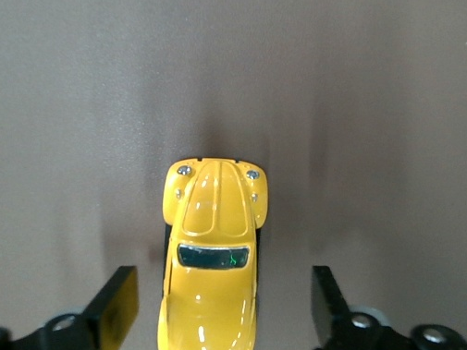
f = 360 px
Would you say the yellow beetle car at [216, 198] is less than 2 cm from the gripper's fingertips? Write 1 for yes and 0 for no.
0
